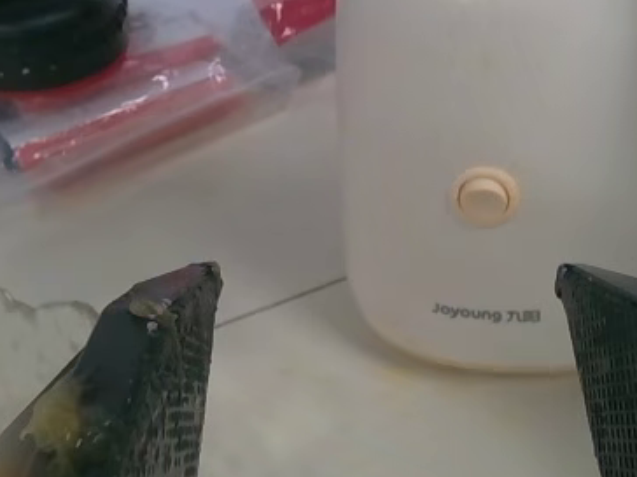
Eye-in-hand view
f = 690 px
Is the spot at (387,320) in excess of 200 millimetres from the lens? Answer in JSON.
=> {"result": true}
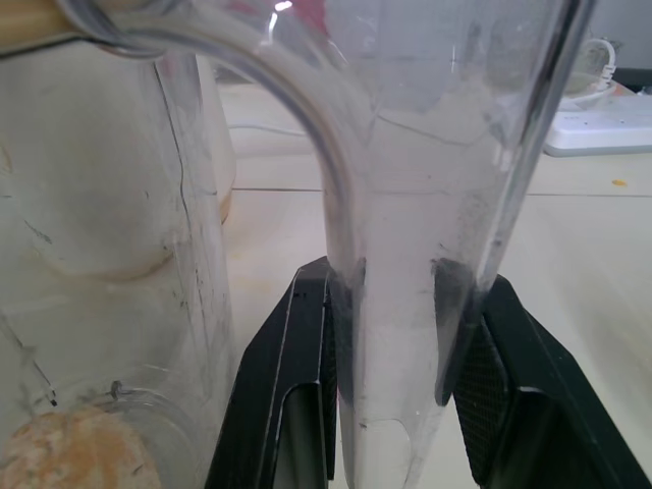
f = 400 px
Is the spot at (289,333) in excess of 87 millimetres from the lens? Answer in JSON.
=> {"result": false}
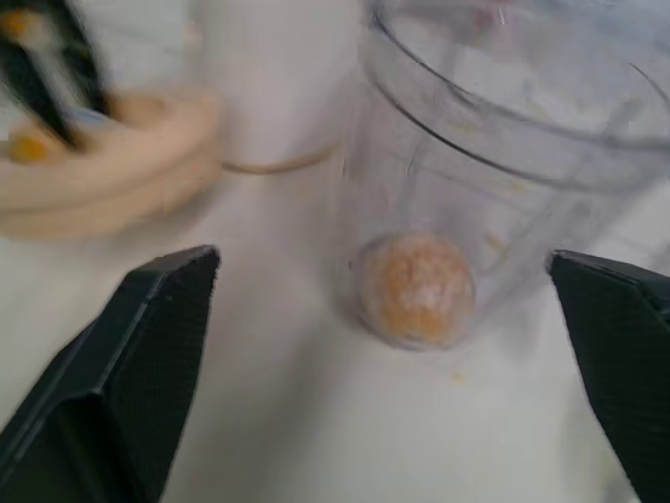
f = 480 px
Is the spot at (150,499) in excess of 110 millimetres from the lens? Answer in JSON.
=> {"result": false}
